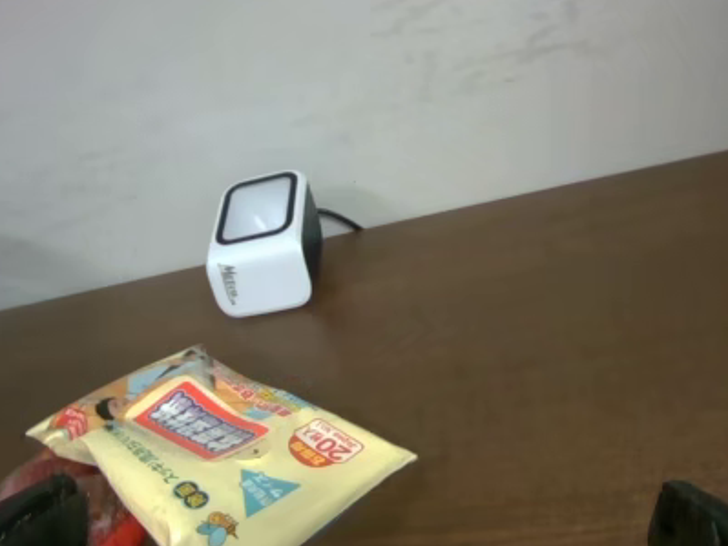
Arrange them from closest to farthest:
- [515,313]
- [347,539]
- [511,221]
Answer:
1. [347,539]
2. [515,313]
3. [511,221]

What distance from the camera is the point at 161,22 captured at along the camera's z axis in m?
0.559

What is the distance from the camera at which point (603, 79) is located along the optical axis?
556mm

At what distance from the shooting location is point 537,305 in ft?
1.404

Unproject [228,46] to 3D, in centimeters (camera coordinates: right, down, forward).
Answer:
(-12.7, -21.3, 56.4)

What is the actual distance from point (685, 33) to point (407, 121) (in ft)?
0.850

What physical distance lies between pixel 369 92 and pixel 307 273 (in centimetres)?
19.3

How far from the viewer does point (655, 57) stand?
0.544 m

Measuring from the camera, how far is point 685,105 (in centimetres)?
56.1

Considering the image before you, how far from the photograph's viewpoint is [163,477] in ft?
0.959

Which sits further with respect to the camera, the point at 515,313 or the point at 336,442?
the point at 515,313

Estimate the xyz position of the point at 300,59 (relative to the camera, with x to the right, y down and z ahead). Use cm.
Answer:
(-6.0, -20.1, 56.5)

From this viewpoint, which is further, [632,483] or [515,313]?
[515,313]

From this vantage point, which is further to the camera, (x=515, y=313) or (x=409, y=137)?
(x=409, y=137)

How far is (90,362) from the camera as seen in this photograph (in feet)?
1.767

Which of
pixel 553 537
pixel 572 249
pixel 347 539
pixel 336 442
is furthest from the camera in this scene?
pixel 572 249

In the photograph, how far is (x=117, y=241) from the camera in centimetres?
67.0

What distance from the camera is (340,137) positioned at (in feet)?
1.963

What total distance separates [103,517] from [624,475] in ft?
0.918

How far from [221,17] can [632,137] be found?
40.7cm

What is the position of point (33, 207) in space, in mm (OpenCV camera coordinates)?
(-366, -72, 655)

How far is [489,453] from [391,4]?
407 mm
